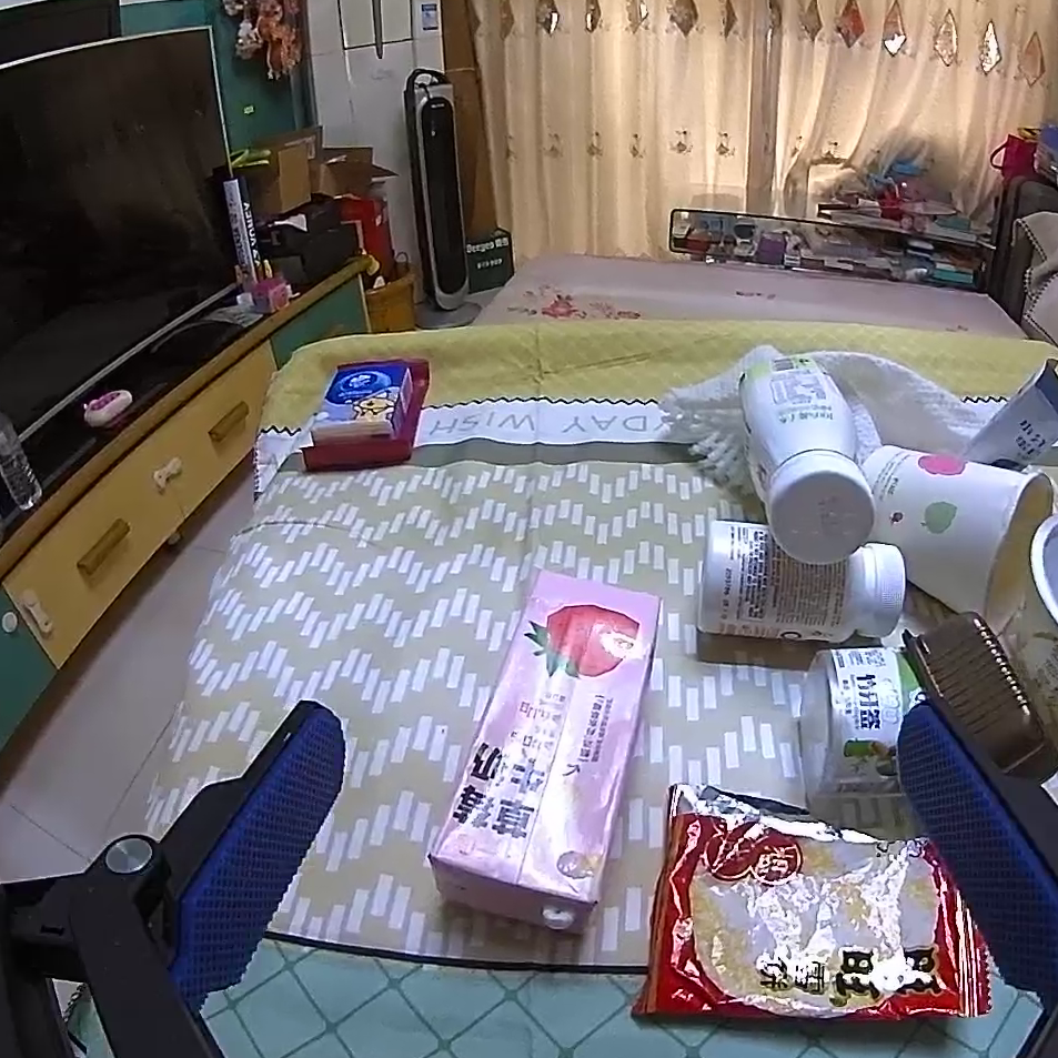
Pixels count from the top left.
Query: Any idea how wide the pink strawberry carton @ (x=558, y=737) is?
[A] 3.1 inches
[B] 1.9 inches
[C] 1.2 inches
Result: B
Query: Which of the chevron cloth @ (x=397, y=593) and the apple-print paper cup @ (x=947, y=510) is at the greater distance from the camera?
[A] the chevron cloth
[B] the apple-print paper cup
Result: A
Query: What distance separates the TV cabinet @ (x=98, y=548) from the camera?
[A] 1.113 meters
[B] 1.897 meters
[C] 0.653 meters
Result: A
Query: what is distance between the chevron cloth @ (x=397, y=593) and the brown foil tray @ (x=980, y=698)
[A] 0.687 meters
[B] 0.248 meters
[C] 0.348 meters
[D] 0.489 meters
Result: B
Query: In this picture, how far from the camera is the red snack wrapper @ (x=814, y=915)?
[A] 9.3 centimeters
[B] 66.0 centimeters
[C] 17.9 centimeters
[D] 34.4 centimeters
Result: C
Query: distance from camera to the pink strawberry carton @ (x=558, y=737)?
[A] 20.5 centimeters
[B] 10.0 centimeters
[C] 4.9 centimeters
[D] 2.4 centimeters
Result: A
